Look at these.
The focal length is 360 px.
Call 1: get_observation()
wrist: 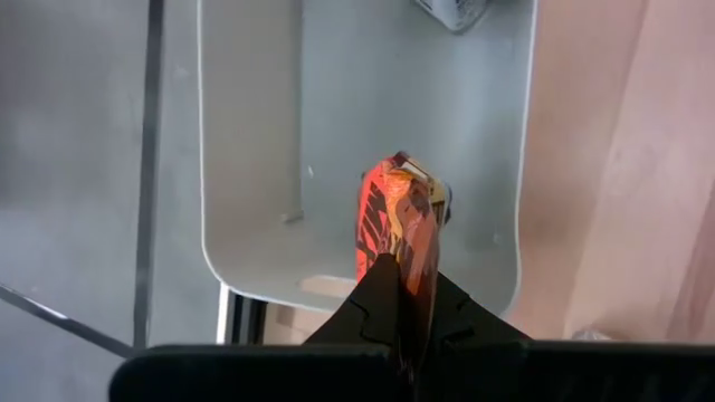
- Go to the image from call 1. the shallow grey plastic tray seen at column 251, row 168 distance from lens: 18.6cm
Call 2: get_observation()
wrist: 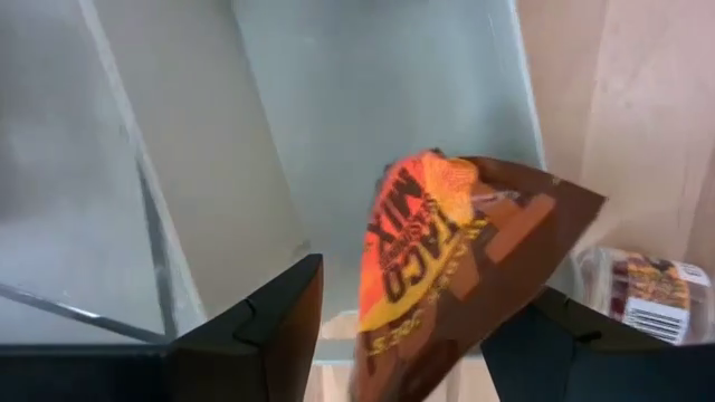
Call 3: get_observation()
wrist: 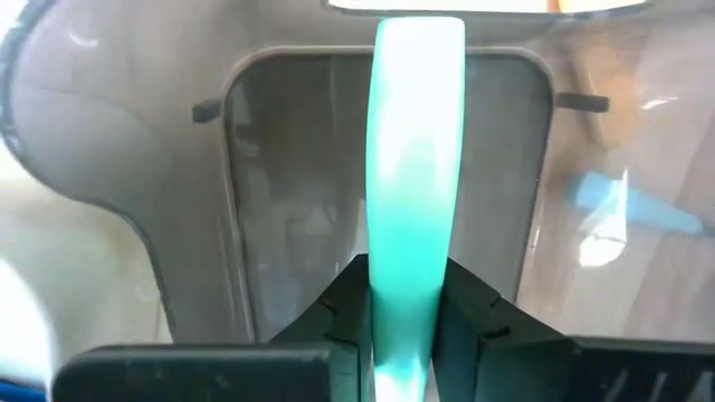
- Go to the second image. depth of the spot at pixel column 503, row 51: 15.7cm
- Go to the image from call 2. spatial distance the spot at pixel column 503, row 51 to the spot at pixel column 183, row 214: 15.2cm
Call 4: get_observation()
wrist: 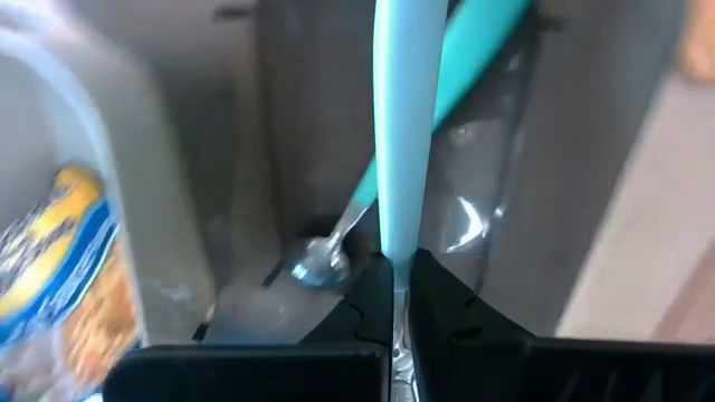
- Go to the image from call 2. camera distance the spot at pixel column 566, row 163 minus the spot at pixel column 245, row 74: -3.1cm
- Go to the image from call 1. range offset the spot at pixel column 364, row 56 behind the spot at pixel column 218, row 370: 17.5cm
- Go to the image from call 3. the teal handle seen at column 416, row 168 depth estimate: 6.5cm
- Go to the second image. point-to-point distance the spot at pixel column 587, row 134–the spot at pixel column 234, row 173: 16.0cm
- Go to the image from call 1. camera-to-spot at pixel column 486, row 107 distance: 19.2cm
